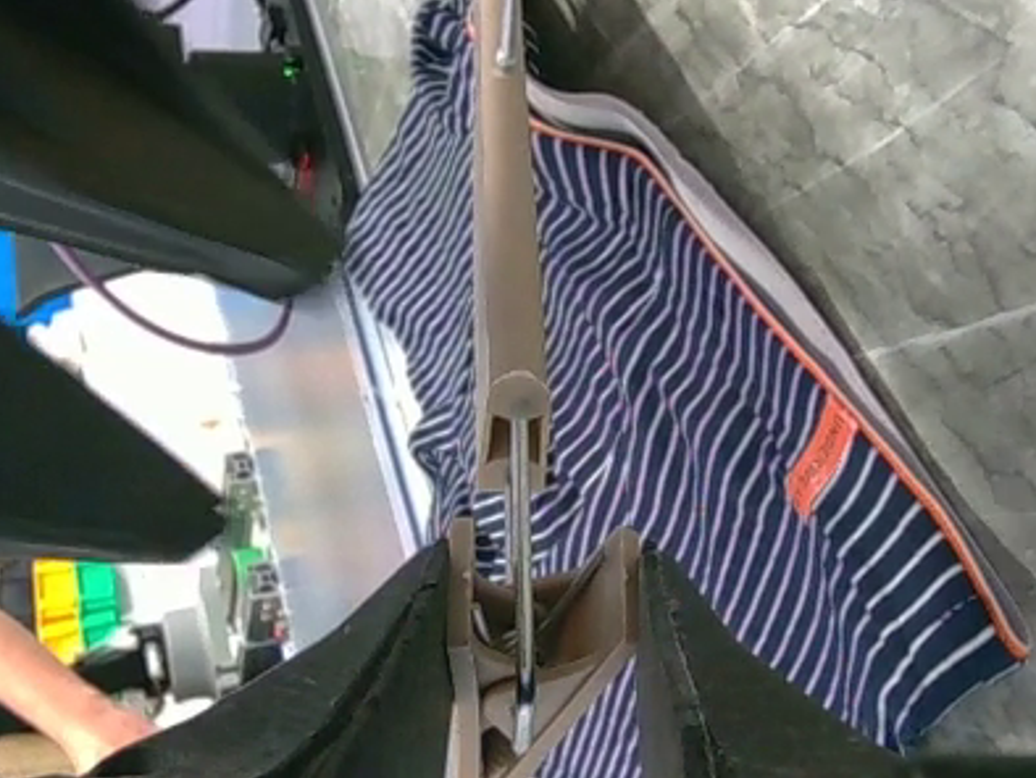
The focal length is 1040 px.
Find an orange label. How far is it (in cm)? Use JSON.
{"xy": [821, 458], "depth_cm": 21.8}
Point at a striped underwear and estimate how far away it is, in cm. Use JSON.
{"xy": [711, 437], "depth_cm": 25.7}
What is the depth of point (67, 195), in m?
0.116
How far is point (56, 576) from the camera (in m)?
2.235
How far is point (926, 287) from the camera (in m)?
0.196
